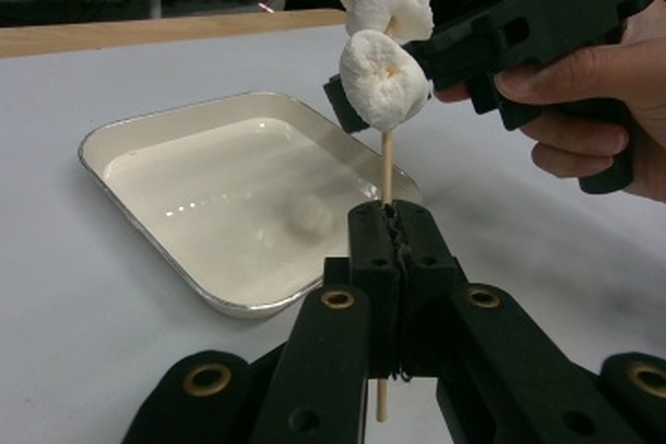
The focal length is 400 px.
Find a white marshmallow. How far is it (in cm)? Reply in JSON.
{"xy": [382, 74], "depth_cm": 10.9}
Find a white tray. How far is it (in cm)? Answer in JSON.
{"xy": [234, 174], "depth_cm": 24.5}
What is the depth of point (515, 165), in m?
0.346
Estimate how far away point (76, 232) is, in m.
0.189
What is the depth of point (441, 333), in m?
0.079
